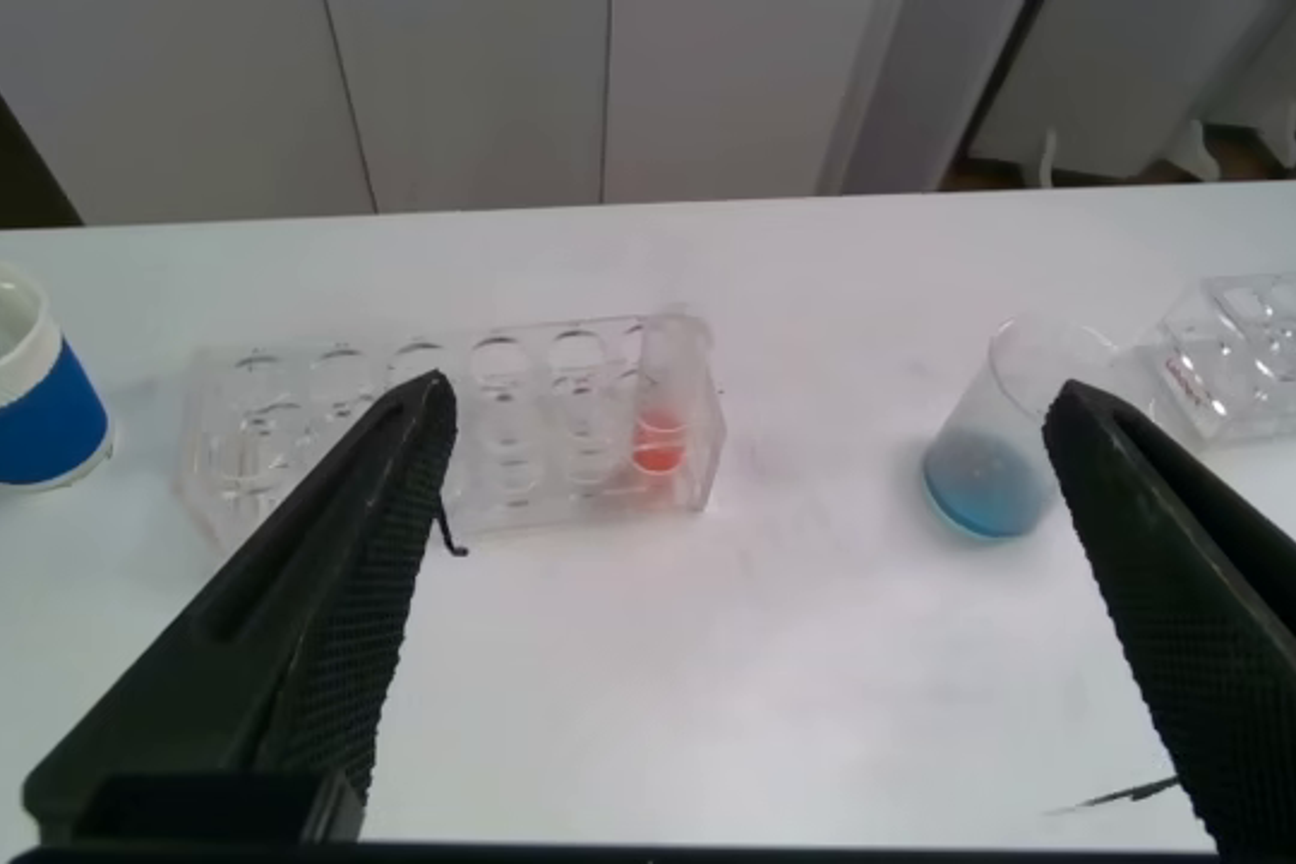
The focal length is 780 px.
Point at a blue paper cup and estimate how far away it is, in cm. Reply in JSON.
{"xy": [10, 387], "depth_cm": 32.5}
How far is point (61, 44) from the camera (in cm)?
93.0
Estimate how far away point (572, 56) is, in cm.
118.2
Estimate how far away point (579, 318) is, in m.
0.479
